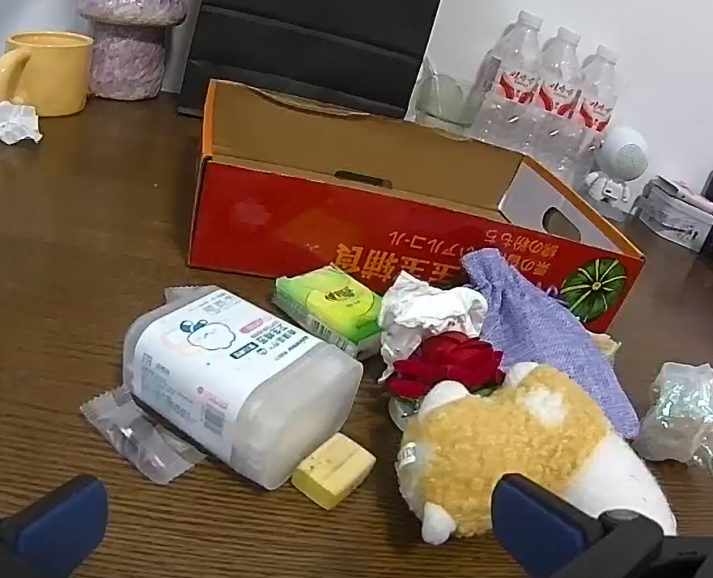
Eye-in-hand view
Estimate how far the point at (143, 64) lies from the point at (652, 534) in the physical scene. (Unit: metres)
about 0.694 m
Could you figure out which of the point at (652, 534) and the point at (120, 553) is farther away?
the point at (120, 553)
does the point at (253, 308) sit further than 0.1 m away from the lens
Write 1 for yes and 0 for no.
1
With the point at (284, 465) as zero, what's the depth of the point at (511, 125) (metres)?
about 0.556 m
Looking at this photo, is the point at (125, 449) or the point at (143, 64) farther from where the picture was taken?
the point at (143, 64)
